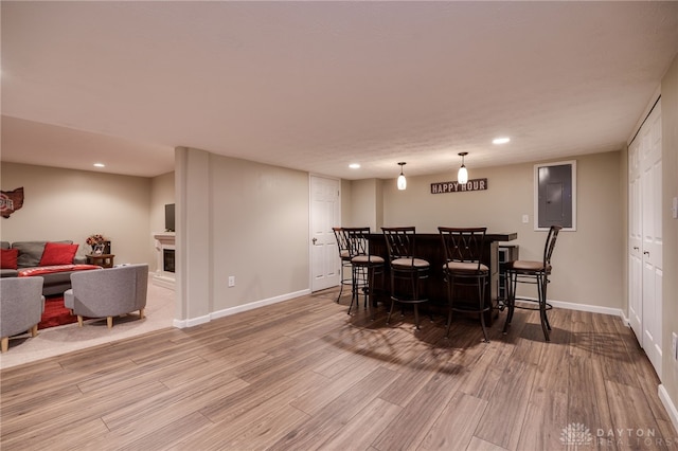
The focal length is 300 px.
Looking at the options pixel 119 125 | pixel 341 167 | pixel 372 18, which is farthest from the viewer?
pixel 341 167

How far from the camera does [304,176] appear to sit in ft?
17.5

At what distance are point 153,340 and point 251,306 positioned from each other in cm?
138

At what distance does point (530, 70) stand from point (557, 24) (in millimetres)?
448

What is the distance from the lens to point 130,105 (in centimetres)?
238

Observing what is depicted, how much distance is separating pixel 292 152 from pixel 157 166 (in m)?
3.46

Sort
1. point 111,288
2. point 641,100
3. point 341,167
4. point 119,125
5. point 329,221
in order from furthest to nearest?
1. point 329,221
2. point 341,167
3. point 111,288
4. point 119,125
5. point 641,100

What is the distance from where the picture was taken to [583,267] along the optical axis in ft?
13.6

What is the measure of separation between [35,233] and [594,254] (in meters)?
9.20

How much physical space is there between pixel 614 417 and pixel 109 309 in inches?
186

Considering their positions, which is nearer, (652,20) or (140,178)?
(652,20)

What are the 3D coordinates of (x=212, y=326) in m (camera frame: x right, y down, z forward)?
(-1.53, 1.22, 3.62)

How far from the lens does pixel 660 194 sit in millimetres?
2123

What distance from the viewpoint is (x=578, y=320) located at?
147 inches

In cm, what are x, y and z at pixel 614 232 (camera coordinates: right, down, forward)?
(362, 9, 394)

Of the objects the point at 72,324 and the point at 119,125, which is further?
the point at 72,324

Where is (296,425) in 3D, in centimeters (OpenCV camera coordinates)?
(-26, 120, 180)

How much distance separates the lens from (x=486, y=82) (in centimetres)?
203

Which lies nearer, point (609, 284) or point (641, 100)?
point (641, 100)

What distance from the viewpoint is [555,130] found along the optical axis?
306cm

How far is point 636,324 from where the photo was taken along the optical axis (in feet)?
10.1

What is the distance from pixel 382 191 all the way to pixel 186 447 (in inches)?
206

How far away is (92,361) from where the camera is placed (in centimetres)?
270
